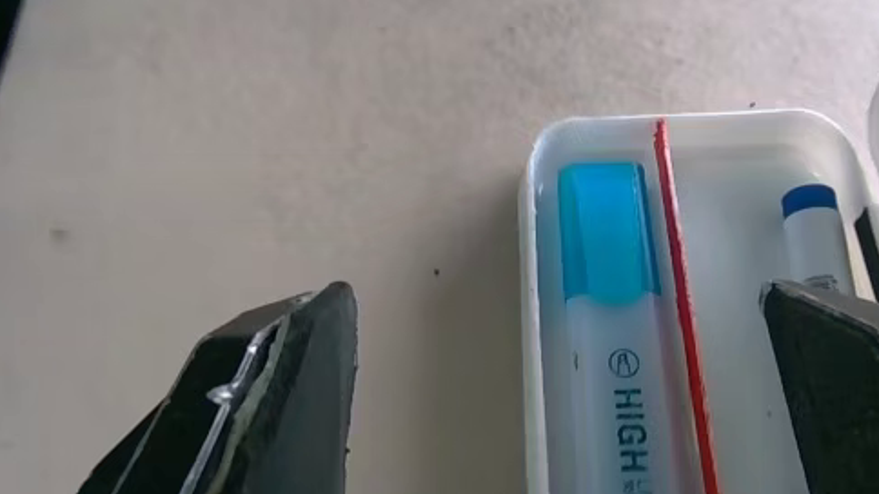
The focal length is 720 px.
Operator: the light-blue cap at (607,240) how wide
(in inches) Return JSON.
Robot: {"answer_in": 0.8}
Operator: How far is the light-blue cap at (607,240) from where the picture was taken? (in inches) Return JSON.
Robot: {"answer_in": 6.7}
